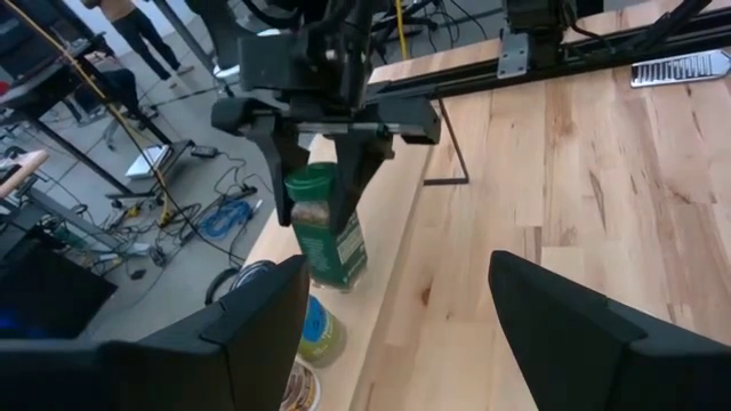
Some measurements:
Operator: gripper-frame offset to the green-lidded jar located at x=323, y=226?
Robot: Left 45 mm, down 54 mm, forward 166 mm
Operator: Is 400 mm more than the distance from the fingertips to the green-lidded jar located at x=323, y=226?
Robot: Yes
